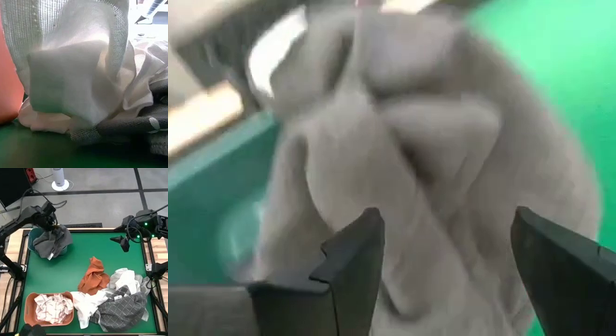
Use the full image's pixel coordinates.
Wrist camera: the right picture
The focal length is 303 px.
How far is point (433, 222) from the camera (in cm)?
15.4
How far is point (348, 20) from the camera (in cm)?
16.3
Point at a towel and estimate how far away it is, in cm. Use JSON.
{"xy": [426, 159], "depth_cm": 15.3}
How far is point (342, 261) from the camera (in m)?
0.066
